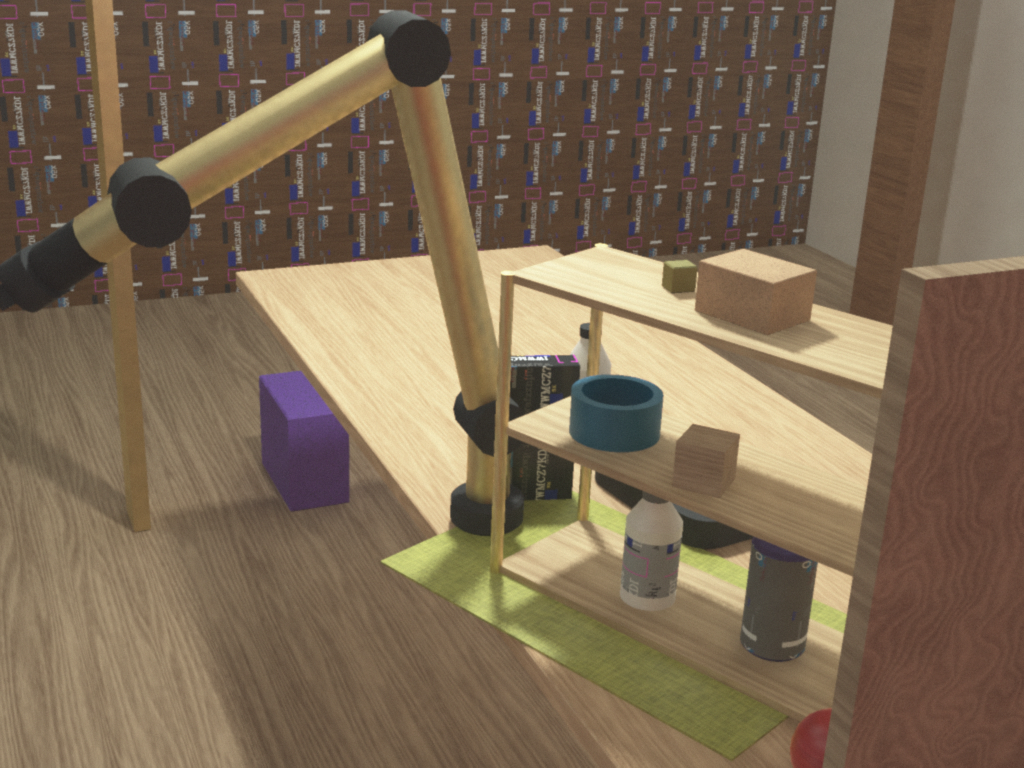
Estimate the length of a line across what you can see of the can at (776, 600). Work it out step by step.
Physical span ~ 6.5 cm
Opposite edges: (745, 596), (811, 606)
Apparent span = sqrt((811 - 745)**2 + (606 - 596)**2) = 67 px
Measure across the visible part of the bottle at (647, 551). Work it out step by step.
Physical span ~ 5.8 cm
Opposite edges: (624, 549), (679, 554)
Apparent span = sqrt((679 - 624)**2 + (554 - 549)**2) = 55 px
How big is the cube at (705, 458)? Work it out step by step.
Physical span ~ 6.6 cm
Opposite edges: (698, 492), (712, 428)
Apparent span = sqrt((712 - 698)**2 + (492 - 428)**2) = 66 px
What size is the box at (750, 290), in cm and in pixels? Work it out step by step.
Physical span ~ 11.0 cm
Opposite edges: (698, 275), (811, 308)
Apparent span = sqrt((811 - 698)**2 + (308 - 275)**2) = 118 px
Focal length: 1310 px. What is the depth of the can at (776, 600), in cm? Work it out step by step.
Distance from the camera = focal length * physical span / apparent span = 1310 * 6.5 / 67 = 127.1 cm
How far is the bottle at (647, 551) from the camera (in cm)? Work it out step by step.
Distance from the camera = focal length * physical span / apparent span = 1310 * 5.8 / 55 = 138.1 cm
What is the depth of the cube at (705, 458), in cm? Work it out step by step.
Distance from the camera = focal length * physical span / apparent span = 1310 * 6.6 / 66 = 131.0 cm
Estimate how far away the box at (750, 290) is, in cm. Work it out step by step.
Distance from the camera = focal length * physical span / apparent span = 1310 * 11.0 / 118 = 122.1 cm
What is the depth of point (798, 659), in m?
1.320
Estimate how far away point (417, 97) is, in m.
1.336
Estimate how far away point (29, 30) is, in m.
3.884
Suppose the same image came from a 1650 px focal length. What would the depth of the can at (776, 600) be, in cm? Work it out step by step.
Distance from the camera = focal length * physical span / apparent span = 1650 * 6.5 / 67 = 160.1 cm
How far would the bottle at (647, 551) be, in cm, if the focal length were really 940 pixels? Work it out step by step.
Distance from the camera = focal length * physical span / apparent span = 940 * 5.8 / 55 = 99.1 cm
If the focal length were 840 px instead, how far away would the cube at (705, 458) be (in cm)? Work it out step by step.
Distance from the camera = focal length * physical span / apparent span = 840 * 6.6 / 66 = 84.0 cm
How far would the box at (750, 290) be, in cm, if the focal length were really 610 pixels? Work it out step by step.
Distance from the camera = focal length * physical span / apparent span = 610 * 11.0 / 118 = 56.9 cm
